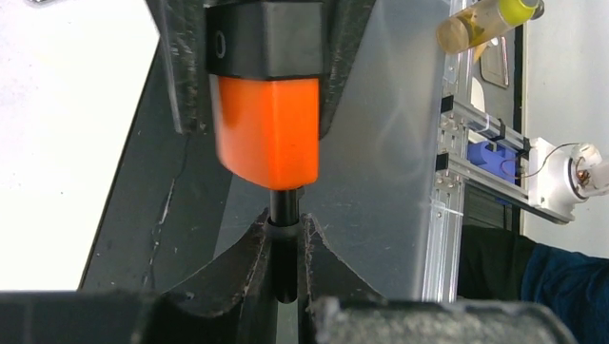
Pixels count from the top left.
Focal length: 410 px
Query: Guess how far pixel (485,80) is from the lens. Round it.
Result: 92 inches
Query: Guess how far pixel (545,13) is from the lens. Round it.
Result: 95 inches
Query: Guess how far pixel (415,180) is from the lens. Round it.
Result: 28 inches
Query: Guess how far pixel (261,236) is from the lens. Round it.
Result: 4 inches
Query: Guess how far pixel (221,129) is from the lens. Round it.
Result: 4 inches
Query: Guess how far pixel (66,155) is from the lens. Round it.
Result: 17 inches
